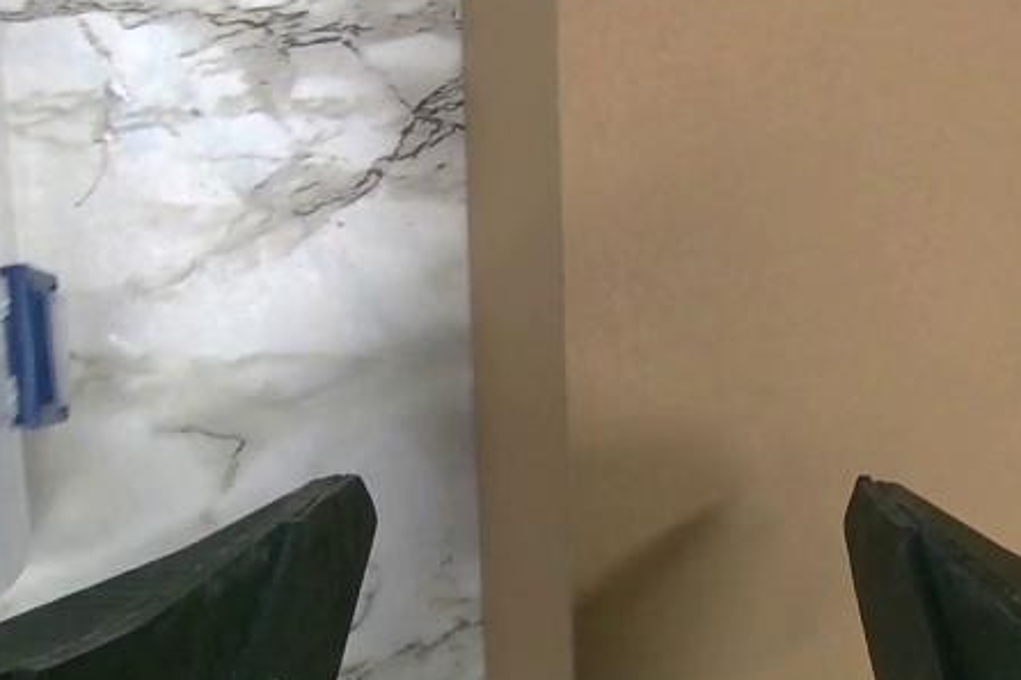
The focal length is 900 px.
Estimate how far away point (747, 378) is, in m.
0.170
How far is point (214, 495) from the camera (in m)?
0.192
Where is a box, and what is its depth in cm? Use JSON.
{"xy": [868, 289], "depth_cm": 18.0}
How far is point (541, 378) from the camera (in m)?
0.168
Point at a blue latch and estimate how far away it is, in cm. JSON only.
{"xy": [33, 346], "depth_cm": 14.8}
